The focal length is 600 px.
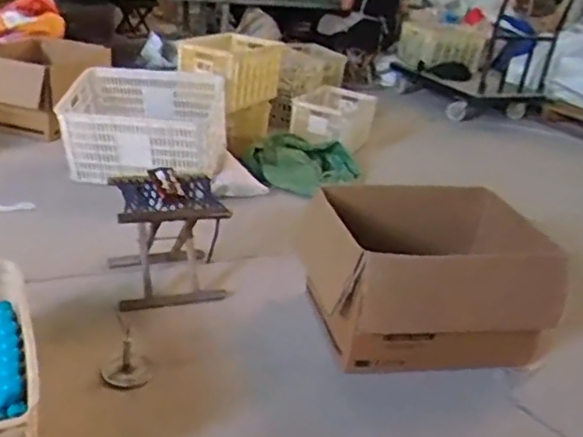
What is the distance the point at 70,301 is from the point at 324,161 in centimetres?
155.1

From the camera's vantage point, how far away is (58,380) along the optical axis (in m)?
1.368

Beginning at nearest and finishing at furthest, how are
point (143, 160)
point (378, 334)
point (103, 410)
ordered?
1. point (103, 410)
2. point (378, 334)
3. point (143, 160)

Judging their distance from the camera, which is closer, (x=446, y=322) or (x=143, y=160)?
(x=446, y=322)

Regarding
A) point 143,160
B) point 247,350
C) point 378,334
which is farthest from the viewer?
point 143,160

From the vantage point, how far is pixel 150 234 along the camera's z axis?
5.726ft

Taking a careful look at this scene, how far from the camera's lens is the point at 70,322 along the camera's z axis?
169.1cm

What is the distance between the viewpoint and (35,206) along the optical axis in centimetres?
236.8

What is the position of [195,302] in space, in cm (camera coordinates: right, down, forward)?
(-28.7, 25.1, 177.7)

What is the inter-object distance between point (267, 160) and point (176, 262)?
1.040 metres

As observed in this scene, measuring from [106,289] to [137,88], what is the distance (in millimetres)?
1321

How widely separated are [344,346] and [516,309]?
1.482ft

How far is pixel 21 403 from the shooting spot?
106.3 centimetres

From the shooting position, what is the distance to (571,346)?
69.34 inches

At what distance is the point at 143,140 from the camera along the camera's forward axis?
7.801ft

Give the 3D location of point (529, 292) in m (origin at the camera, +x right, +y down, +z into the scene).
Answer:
(0.608, 0.191, 1.589)

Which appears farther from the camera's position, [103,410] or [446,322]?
[446,322]

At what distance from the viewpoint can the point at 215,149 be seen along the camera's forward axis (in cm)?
255.2

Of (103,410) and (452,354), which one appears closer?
(103,410)

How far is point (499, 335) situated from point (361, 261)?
471 millimetres

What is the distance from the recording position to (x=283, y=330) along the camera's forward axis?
1762mm

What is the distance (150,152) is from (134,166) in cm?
13.3

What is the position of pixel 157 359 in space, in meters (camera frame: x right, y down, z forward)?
(-0.356, 0.375, 1.583)
